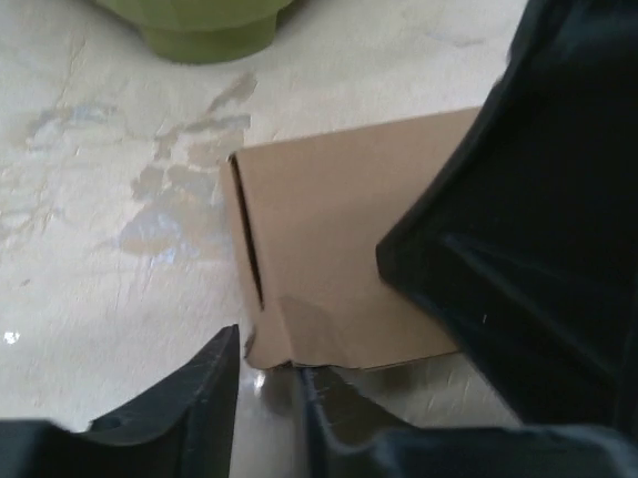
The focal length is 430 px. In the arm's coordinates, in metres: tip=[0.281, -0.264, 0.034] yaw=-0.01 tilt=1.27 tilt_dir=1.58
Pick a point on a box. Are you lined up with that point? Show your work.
Box: at (348, 255)
Going straight down, the gripper lands at: (266, 341)
Offset right in the picture ~ 0.028 m
Offset up in the picture ~ 0.025 m
Picture right, in the arm's axes = (cos(yaw), sin(yaw)) = (cos(-0.01), sin(-0.01)) = (1.000, -0.010)
Picture up, in the arm's axes = (-sin(yaw), cos(yaw)) = (0.010, 1.000)
Move = offset right * picture right + offset up * picture up = 0.028 * (1.000, -0.010) + 0.025 * (0.010, 1.000) = (0.028, 0.025) m
Goal = tip + move = (0.281, -0.264) + (0.028, 0.025) = (0.309, -0.239) m
Distance to move = sqrt(0.028**2 + 0.025**2) = 0.038 m
Lined up (within 0.02 m)? 0.038 >= 0.02, so no
